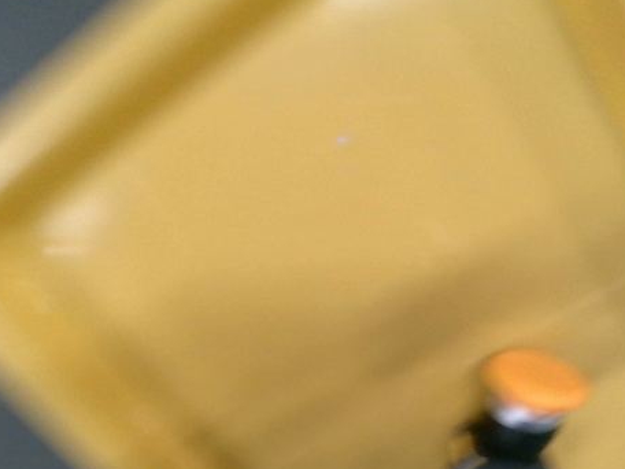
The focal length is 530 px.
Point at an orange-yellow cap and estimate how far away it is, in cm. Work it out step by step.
Pixel: (531, 377)
Edge pixels: (482, 364), (588, 395)
Apparent size = sqrt((588 - 482)**2 + (395 - 364)**2) = 110 px
Real size ~ 4.4 cm
Distance from the camera = focal length * real size / apparent size = 530 * 4.4 / 110 = 21.2 cm
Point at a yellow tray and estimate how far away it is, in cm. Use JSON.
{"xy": [235, 247], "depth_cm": 21.4}
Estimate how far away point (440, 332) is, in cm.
22.6
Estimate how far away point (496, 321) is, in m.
0.224
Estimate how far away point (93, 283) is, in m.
0.220
